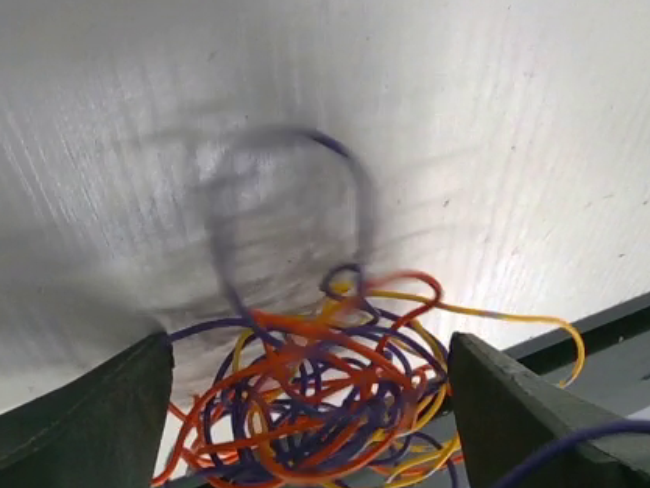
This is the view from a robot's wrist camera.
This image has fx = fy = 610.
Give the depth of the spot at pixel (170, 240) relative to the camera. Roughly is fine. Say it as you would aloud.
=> One hundred nineteen millimetres.
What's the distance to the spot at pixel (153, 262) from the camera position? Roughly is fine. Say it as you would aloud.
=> One hundred twenty-two millimetres.
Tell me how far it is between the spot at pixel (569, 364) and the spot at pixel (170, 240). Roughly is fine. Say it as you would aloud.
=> Two hundred twenty-four millimetres.
